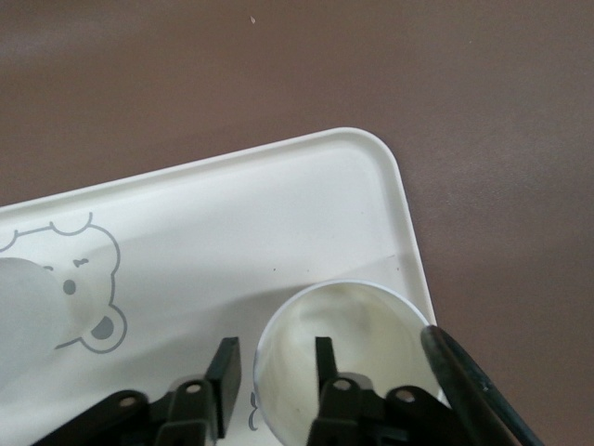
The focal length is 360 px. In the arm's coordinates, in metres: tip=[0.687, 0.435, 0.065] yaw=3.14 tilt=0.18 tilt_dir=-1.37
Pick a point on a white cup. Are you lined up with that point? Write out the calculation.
White cup: at (374, 325)
Where the gripper would land: (275, 355)
Offset right in the picture ≈ 0.051 m
Offset up in the picture ≈ 0.007 m
Picture right, in the arm's axes = (cos(yaw), sin(yaw)) = (cos(3.14), sin(3.14)) = (-1.000, 0.002)
Picture up, in the arm's axes = (-sin(yaw), cos(yaw)) = (-0.002, -1.000)
Move = offset right × picture right + offset up × picture up = 0.051 × (-1.000, 0.002) + 0.007 × (-0.002, -1.000) = (-0.051, -0.007) m
New position = tip + move = (0.687, 0.435) + (-0.051, -0.007) = (0.636, 0.428) m
Length of the move = √((-0.051)² + (-0.007)²) = 0.051 m
Lined up (within 0.02 m)? 0.051 ≥ 0.02, so no
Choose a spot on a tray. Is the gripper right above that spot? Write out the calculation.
Tray: at (197, 248)
Where the gripper would land: (275, 355)
Offset right in the picture ≈ -0.055 m
Offset up in the picture ≈ 0.050 m
Picture right, in the arm's axes = (cos(yaw), sin(yaw)) = (cos(3.14), sin(3.14)) = (-1.000, 0.002)
Picture up, in the arm's axes = (-sin(yaw), cos(yaw)) = (-0.002, -1.000)
Move = offset right × picture right + offset up × picture up = -0.055 × (-1.000, 0.002) + 0.050 × (-0.002, -1.000) = (0.055, -0.050) m
New position = tip + move = (0.687, 0.435) + (0.055, -0.050) = (0.742, 0.385) m
Length of the move = √(0.055² + (-0.050)²) = 0.074 m
Lined up (within 0.02 m)? 0.074 ≥ 0.02, so no
